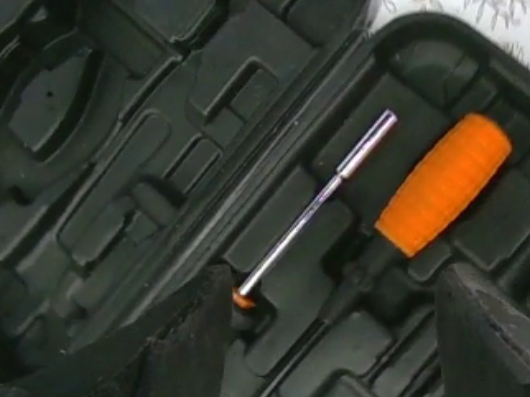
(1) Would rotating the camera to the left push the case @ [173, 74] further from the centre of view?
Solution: no
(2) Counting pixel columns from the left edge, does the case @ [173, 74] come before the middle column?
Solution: yes
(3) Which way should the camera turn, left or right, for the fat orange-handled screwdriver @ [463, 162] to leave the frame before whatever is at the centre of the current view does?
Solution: left
